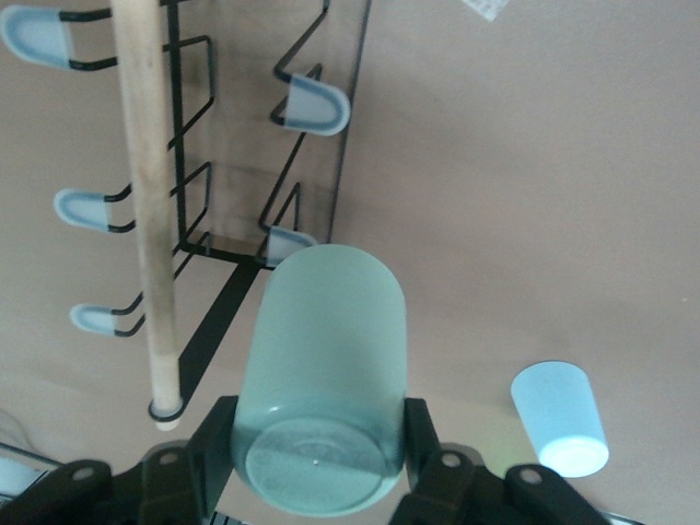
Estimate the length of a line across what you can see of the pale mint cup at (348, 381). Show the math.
True span ~ 5.5 cm
Edge pixels: (244, 376), (406, 385)
Span in the image = sqrt((406 - 244)**2 + (385 - 376)**2) = 162 px
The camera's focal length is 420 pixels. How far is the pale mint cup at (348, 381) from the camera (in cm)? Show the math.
Depth = focal length * true span / span in the image = 420 * 5.5 / 162 = 14.3 cm
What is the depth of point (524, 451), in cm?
48.8
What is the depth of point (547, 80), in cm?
28.4
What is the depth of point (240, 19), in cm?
28.4
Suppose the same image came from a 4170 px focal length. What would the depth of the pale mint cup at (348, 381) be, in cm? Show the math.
Depth = focal length * true span / span in the image = 4170 * 5.5 / 162 = 141.6 cm
